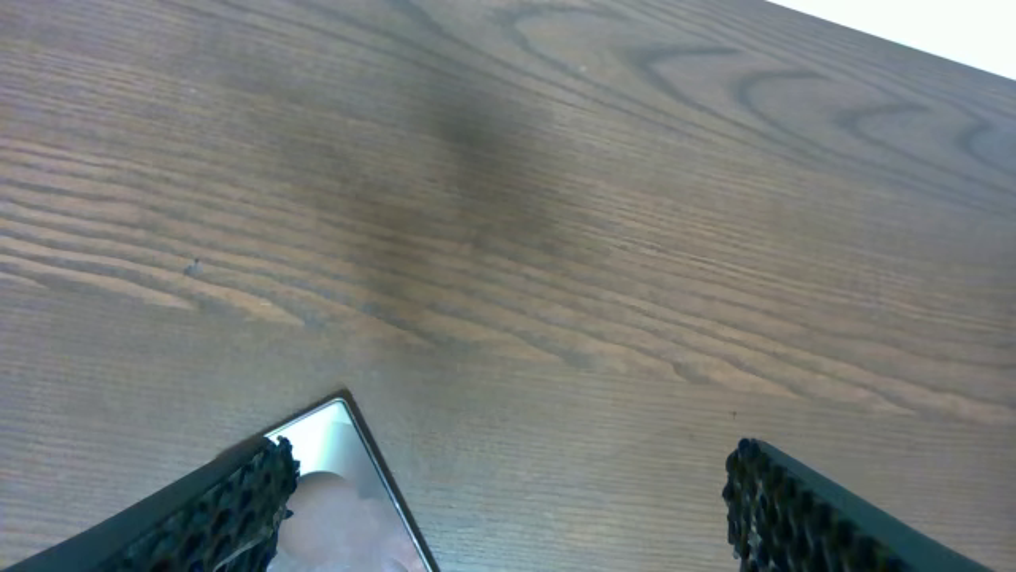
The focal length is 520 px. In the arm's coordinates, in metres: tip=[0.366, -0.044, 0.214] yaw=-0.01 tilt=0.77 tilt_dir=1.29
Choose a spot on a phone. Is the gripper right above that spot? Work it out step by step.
Phone: at (351, 531)
Where the gripper would land: (414, 443)
Gap right in the image ~ -0.032 m
Gap up in the image ~ -0.047 m
Image right, in the arm's axes = (cos(yaw), sin(yaw)) = (cos(-0.01), sin(-0.01)) = (1.000, -0.010)
Image up, in the arm's axes = (-sin(yaw), cos(yaw)) = (0.010, 1.000)
Move = gap right * image right + gap up * image up = -0.032 * (1.000, -0.010) + (-0.047) * (0.010, 1.000) = (-0.032, -0.047) m
Goal = tip + move = (0.366, -0.044) + (-0.032, -0.047) = (0.334, -0.091) m
Length of the move = sqrt((-0.032)**2 + (-0.047)**2) = 0.057 m
Lined up (within 0.02 m)? 0.057 >= 0.02, so no
